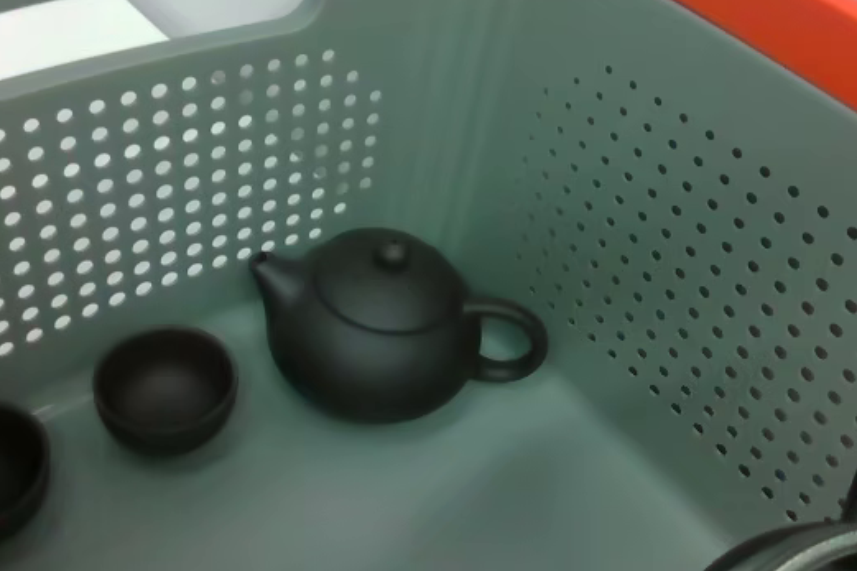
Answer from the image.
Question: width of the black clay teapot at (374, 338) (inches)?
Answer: 3.4

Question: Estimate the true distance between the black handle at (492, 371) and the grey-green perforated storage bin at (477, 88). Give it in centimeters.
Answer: 11.1

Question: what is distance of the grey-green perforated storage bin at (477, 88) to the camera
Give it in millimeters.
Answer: 387

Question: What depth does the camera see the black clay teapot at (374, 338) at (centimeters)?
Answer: 35.2

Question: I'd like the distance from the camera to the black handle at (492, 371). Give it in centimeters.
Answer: 39.0

